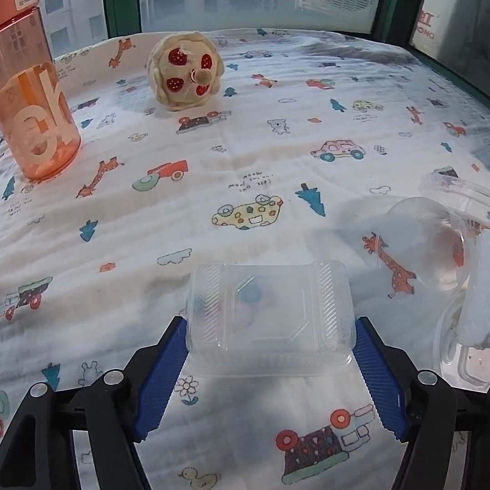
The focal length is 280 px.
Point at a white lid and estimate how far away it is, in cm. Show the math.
Pixel: (255, 320)
Edges: (188, 320), (354, 317)
Span in the image = √((354 - 188)² + (320 - 317)²) = 166 px
True span ≈ 7.1 cm
Depth = focal length · true span / span in the image = 280 · 7.1 / 166 = 12.0 cm
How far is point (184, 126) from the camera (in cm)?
24.6
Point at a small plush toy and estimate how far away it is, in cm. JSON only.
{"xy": [184, 66], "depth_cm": 21.7}
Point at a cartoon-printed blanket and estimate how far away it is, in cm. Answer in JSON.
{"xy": [53, 310], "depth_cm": 13.7}
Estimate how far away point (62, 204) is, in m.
0.184
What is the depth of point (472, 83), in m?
0.458
